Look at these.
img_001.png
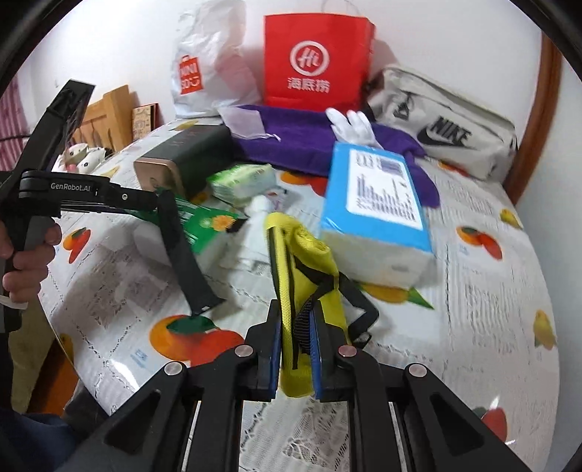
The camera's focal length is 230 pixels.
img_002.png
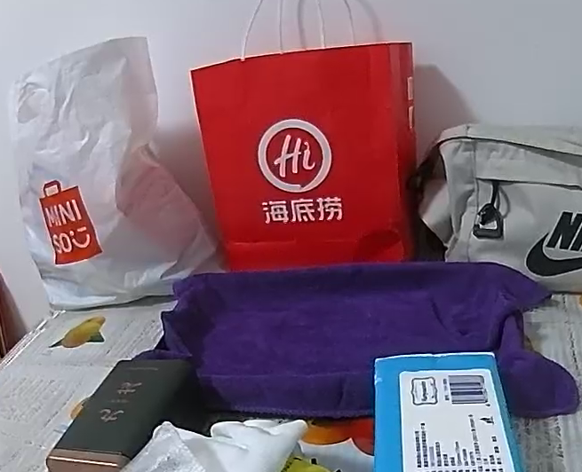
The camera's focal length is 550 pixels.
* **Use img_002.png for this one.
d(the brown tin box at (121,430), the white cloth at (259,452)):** 0.12 m.
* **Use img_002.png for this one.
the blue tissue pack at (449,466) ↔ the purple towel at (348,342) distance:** 0.24 m.
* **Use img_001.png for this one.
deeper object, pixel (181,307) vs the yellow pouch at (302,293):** Pixel (181,307).
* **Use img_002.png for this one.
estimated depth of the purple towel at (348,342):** 0.52 m.
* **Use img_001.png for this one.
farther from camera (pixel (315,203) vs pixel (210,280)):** Pixel (315,203).
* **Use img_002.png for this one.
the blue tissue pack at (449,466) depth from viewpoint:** 0.28 m.
